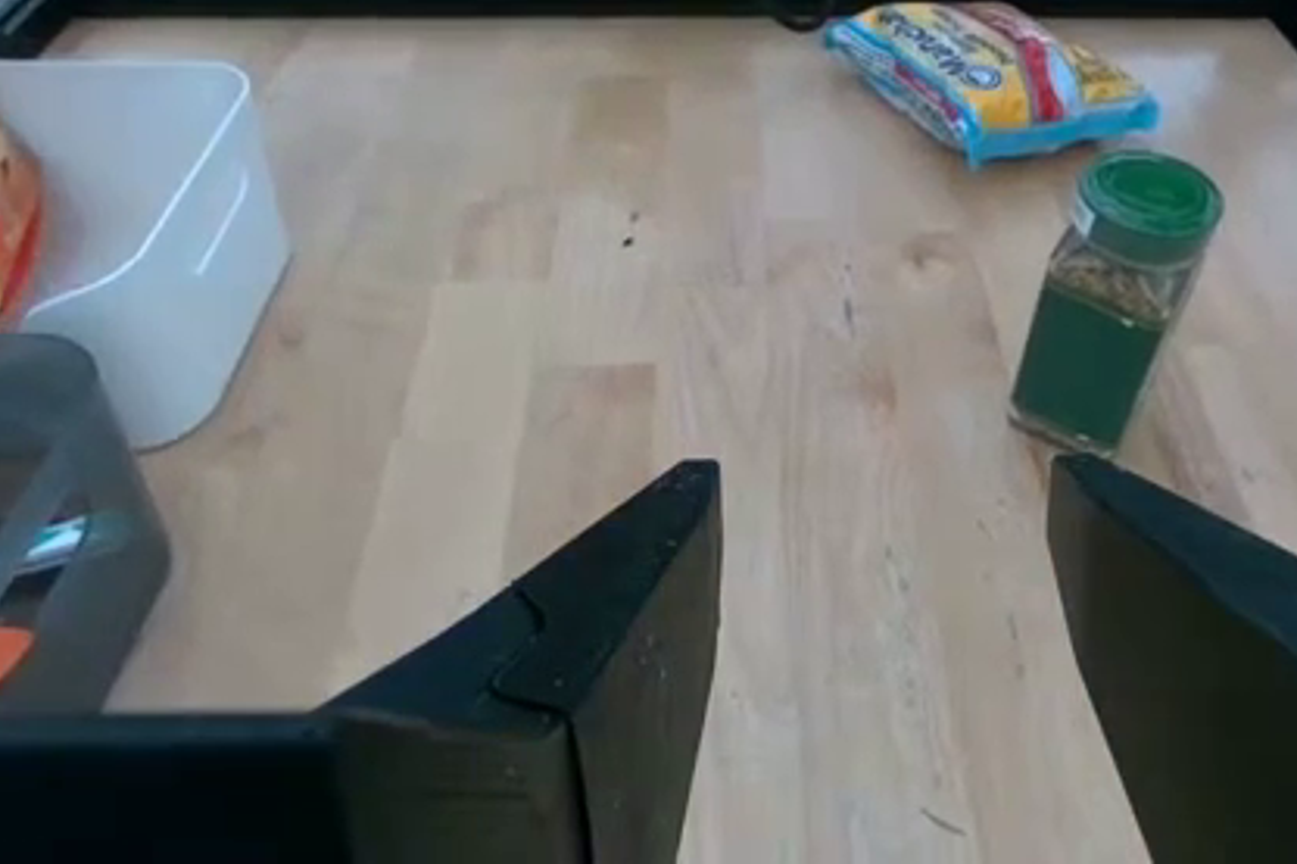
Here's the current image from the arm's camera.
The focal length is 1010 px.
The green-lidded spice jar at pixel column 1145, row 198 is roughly 0.042 metres across.
